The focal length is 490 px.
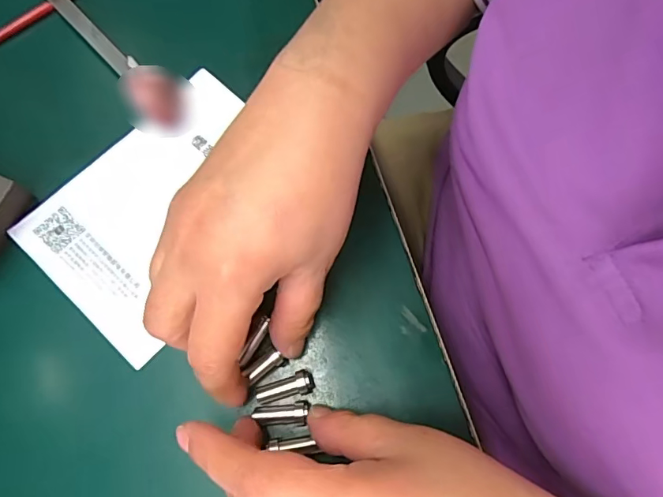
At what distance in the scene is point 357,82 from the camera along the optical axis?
0.645 ft

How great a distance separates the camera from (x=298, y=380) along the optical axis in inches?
9.22

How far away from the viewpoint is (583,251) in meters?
0.19

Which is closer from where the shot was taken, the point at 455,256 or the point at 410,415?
the point at 410,415

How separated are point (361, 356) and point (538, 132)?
0.14m

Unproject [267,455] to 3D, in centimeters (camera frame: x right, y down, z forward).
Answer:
(-2.3, 7.6, 18.1)

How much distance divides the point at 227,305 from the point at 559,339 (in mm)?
134

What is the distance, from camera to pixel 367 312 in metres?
0.25

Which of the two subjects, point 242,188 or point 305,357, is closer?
point 242,188

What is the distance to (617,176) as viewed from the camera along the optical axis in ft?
0.63

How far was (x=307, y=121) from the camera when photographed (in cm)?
18.9

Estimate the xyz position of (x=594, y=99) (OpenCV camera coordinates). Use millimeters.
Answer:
(108, -61, 195)

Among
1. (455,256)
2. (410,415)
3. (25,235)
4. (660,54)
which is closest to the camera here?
(660,54)

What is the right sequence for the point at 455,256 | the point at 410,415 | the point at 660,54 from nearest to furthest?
the point at 660,54 < the point at 410,415 < the point at 455,256

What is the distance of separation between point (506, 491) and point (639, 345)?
2.83 inches

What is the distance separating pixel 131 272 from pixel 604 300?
8.85 inches

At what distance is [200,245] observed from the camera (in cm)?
18.6

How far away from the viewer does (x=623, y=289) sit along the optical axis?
18.2 cm

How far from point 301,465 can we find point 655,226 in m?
0.16

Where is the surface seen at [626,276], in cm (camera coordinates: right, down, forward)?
(11.3, 1.1, 18.2)

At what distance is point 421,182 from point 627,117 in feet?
0.88

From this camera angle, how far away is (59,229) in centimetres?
27.0

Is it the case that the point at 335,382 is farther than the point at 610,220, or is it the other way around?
the point at 335,382
